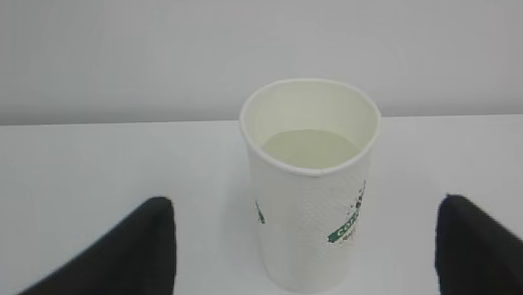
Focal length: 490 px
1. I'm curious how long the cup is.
131 mm.
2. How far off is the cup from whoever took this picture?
238 mm.
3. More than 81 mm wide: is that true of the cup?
No.
